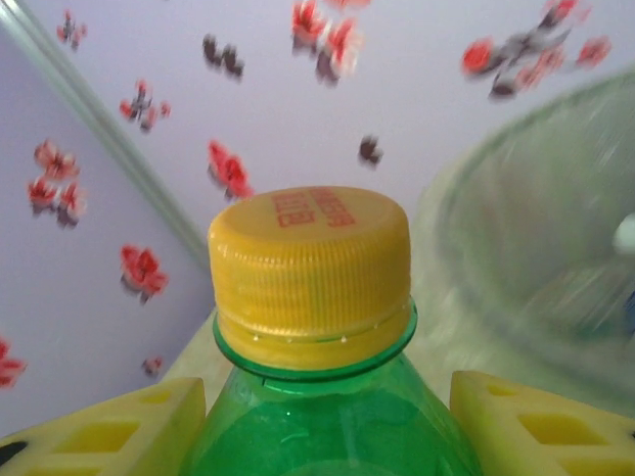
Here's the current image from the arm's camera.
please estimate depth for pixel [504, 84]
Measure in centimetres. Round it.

40 centimetres.

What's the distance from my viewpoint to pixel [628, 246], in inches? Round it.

12 inches.

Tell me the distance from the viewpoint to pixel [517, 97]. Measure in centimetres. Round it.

40 centimetres.

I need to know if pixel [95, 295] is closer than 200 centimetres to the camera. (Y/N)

Y.

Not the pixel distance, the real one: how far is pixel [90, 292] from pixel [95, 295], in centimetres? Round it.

1 centimetre.

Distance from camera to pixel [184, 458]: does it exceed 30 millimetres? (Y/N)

Y.

